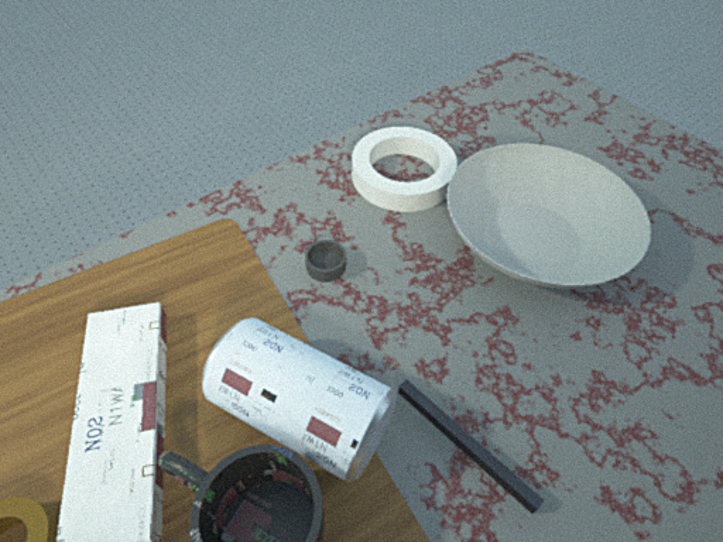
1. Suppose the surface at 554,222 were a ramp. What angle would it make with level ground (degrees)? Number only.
1
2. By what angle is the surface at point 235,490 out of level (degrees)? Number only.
87
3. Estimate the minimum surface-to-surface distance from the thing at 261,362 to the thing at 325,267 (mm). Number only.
80
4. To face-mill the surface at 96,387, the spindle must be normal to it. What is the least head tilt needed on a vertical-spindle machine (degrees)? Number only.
0
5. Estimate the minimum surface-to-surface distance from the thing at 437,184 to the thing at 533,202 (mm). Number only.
15
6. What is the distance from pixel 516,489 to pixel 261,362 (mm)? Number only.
190
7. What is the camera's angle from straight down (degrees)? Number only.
38
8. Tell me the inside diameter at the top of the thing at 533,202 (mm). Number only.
180
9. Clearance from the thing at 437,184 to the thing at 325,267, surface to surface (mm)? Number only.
76
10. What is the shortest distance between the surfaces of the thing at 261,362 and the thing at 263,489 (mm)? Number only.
8
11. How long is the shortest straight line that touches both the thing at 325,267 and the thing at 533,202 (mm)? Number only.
100
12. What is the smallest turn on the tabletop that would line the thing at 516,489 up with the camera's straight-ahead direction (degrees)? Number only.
47
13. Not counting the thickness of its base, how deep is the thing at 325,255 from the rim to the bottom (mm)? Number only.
12
